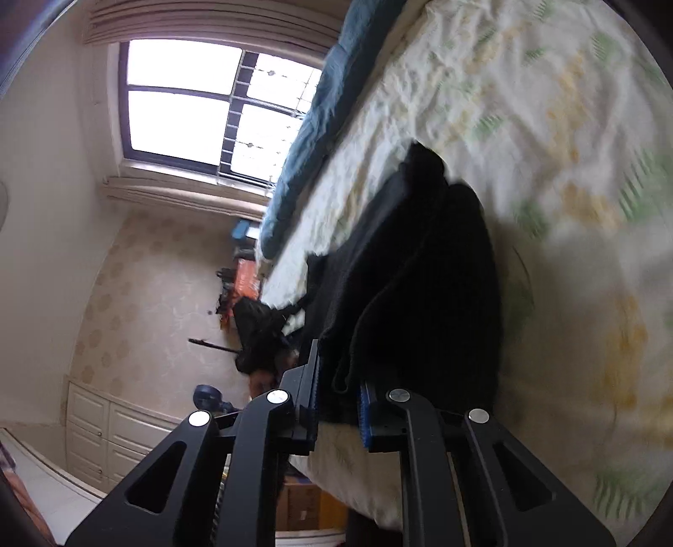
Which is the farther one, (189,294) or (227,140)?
(189,294)

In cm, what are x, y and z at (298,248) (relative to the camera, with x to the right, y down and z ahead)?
(-13.0, -10.4, 80.2)

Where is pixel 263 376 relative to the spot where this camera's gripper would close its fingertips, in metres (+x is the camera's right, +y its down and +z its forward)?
(-0.118, 0.108, 0.234)

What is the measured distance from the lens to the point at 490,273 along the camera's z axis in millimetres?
123

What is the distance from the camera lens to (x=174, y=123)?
149.0cm

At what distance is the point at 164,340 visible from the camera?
1862 millimetres

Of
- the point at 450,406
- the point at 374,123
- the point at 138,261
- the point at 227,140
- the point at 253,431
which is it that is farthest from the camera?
the point at 138,261

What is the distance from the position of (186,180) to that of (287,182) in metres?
1.630

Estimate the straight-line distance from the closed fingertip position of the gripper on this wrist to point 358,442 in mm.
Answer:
186

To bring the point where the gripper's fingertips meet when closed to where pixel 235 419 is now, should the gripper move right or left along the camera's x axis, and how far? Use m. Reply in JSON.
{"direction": "left", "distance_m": 0.035}

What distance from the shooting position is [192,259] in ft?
7.456

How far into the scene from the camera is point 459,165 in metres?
0.197

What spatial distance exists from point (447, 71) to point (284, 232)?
968 millimetres

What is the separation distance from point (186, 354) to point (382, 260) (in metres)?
2.348

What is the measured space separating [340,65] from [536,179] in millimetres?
679

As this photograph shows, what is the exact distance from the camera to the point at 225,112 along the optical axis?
4.868ft

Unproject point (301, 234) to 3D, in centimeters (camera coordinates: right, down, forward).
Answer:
(-12.2, -15.3, 81.3)

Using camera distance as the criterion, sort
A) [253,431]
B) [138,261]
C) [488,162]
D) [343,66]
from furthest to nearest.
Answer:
[138,261] → [343,66] → [488,162] → [253,431]

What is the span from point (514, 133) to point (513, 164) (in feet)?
0.100

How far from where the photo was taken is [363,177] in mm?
424

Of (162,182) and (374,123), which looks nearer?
(374,123)

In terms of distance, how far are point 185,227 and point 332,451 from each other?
275.9 cm

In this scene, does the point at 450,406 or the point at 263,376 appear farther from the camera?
the point at 263,376

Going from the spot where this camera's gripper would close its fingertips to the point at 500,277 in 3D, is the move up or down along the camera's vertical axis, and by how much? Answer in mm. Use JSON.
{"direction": "up", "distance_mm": 40}

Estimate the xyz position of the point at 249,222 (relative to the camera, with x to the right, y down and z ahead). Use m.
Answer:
(-0.803, -0.524, 2.150)

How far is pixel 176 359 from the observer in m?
1.847

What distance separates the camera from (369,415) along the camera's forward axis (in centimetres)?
7.4
